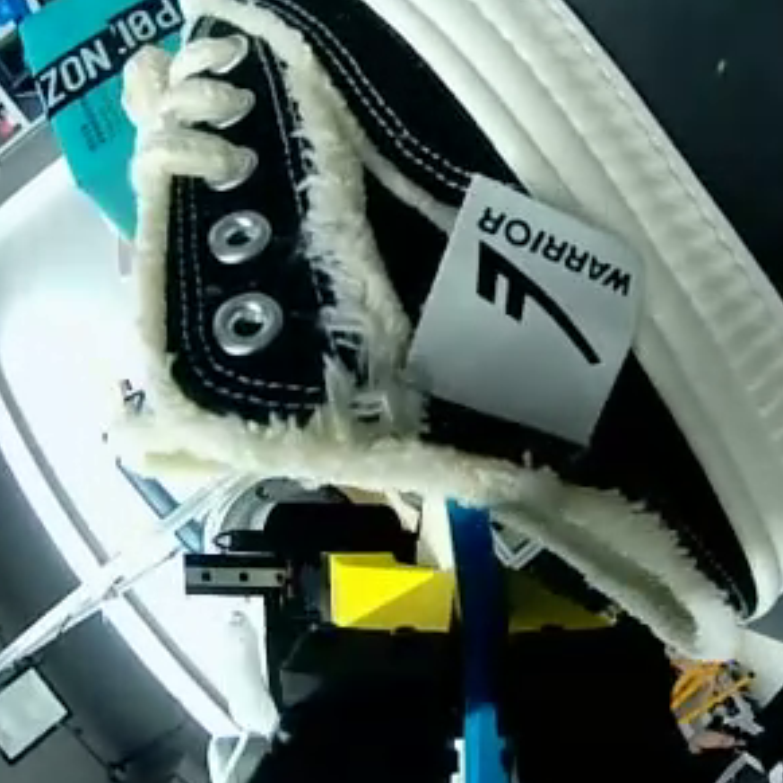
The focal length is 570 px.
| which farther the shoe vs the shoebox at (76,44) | The shoebox |
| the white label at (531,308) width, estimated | 3.6 cm |
